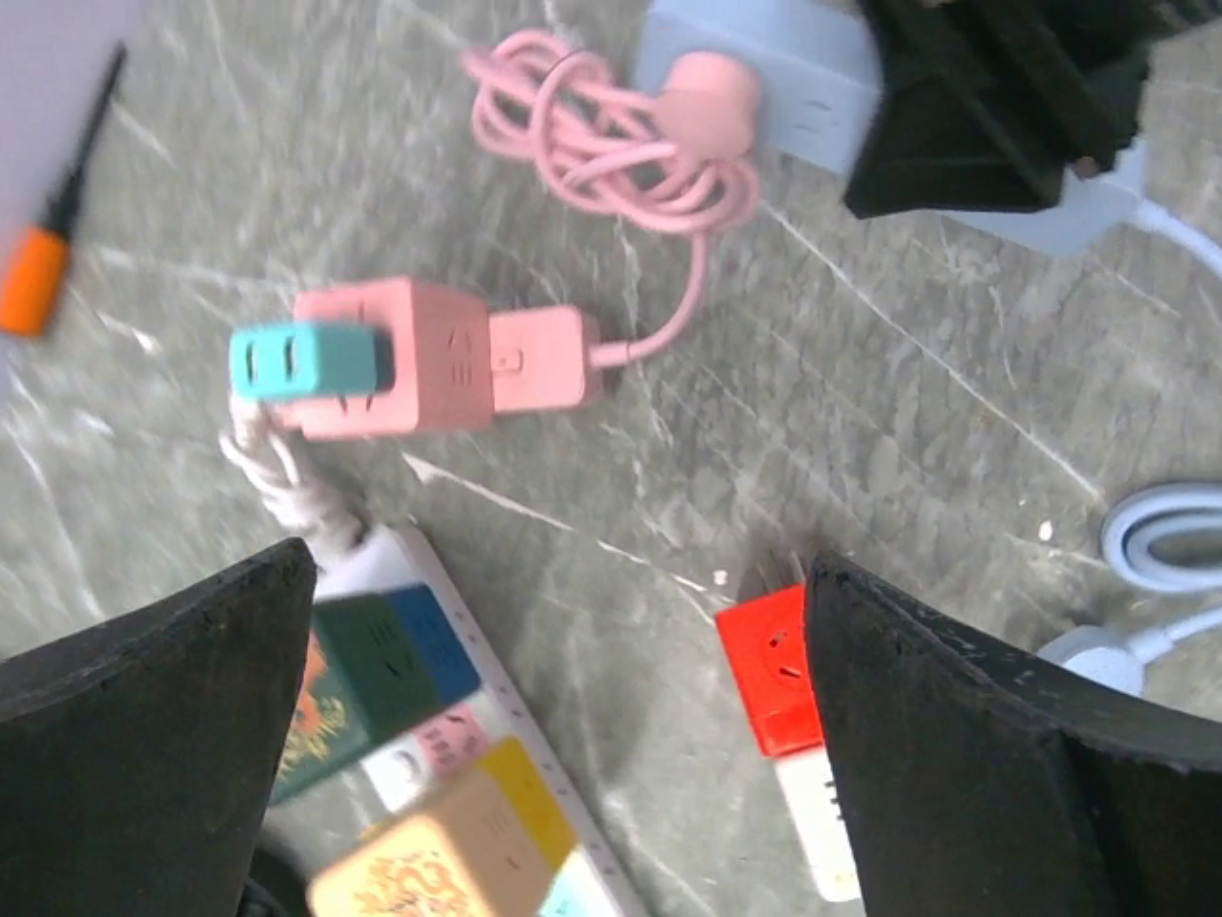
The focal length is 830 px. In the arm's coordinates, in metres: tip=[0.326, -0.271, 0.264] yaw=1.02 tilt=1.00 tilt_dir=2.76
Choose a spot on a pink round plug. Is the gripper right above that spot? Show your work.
Pink round plug: pixel (703, 113)
Going straight down, the gripper lands at: (713, 550)
Offset right in the image ≈ 0.012 m
Offset up in the image ≈ 0.145 m
Image right, in the arm's axes = (cos(yaw), sin(yaw)) = (cos(1.02), sin(1.02)) = (0.523, 0.852)
Image up, in the arm's axes = (-sin(yaw), cos(yaw)) = (-0.852, 0.523)
Move = offset right · image right + offset up · image up = 0.012 · (0.523, 0.852) + 0.145 · (-0.852, 0.523) = (-0.117, 0.086) m
Target = tip + move = (0.326, -0.271) + (-0.117, 0.086) = (0.209, -0.185) m
Length of the move = √((-0.117)² + 0.086²) = 0.145 m
Lined up (within 0.02 m)? 0.145 ≥ 0.02, so no
